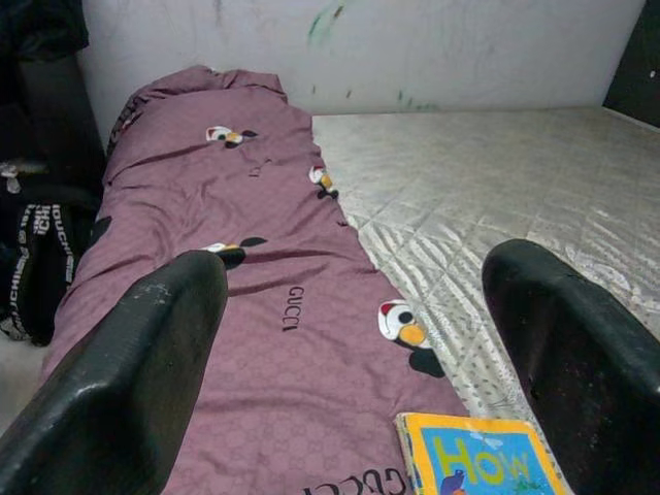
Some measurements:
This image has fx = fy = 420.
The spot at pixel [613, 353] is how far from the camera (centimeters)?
6.0 cm
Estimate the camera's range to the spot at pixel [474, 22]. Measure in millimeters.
1354 mm
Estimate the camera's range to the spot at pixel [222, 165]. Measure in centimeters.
94.4 cm
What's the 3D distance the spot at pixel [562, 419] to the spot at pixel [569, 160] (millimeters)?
1292 mm
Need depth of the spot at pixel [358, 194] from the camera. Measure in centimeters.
93.2 cm
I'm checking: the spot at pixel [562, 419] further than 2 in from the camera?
yes
